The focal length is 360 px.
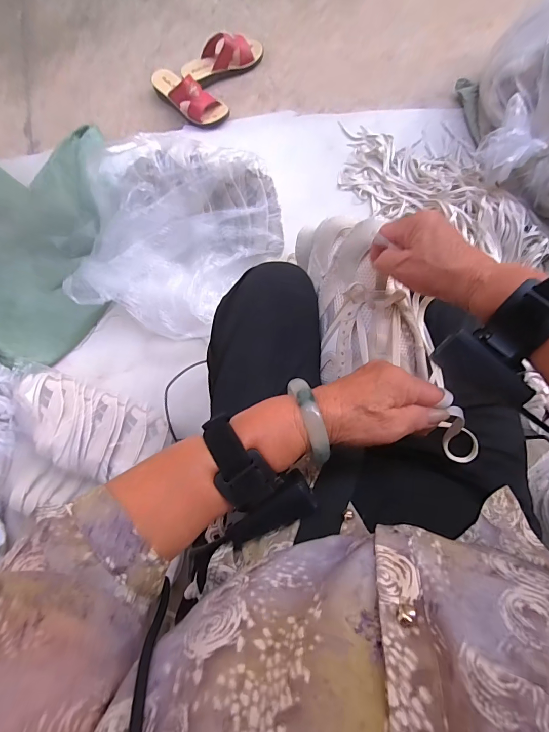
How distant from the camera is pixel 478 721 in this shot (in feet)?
0.422

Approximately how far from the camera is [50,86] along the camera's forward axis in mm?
1004

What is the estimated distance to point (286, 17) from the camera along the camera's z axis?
104.5 centimetres

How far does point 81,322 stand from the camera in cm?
86.1

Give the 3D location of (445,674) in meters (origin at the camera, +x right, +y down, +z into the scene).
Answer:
(0.069, 0.124, 0.146)

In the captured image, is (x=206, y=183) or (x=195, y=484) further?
(x=206, y=183)

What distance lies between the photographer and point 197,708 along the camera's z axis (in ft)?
0.469

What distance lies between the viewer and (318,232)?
1.532 feet

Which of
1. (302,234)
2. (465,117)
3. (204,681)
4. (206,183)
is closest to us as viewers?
(204,681)

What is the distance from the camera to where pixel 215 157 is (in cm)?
76.0

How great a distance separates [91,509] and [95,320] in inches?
29.33

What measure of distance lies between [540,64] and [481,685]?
3.479 ft

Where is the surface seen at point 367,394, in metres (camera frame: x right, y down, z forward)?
(0.066, 0.020, 0.256)

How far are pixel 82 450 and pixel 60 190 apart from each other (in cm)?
62.5

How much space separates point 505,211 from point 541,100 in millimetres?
225

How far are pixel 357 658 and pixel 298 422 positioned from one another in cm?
13.1

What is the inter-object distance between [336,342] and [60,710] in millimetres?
335

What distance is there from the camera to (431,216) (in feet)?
0.976

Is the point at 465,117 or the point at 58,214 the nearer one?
the point at 58,214

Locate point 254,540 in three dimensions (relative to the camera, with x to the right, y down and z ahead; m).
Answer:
(-0.016, 0.140, 0.291)

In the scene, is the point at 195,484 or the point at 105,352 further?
the point at 105,352

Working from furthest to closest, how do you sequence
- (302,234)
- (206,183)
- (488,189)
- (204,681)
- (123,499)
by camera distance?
(488,189)
(206,183)
(302,234)
(123,499)
(204,681)

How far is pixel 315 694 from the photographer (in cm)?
13.8
